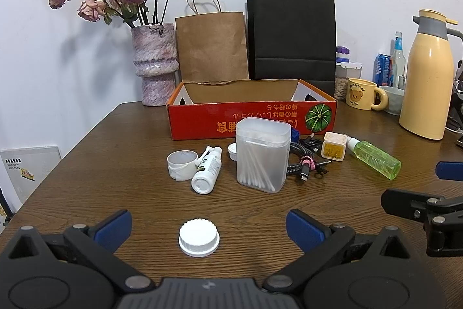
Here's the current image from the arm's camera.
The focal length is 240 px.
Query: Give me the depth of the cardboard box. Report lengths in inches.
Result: Approximately 17 inches.
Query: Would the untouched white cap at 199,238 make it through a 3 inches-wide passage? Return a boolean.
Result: True
